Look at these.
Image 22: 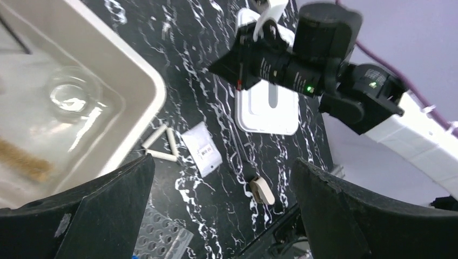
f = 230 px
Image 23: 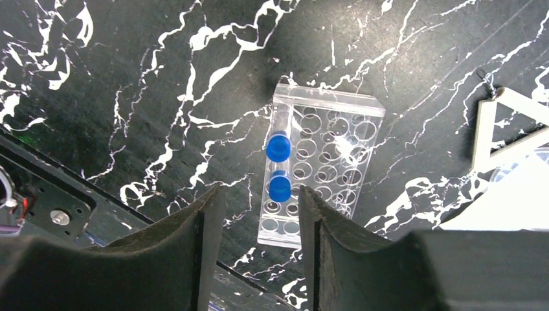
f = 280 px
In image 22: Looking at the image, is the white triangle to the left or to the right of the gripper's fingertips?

Left

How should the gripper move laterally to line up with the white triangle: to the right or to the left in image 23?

Right

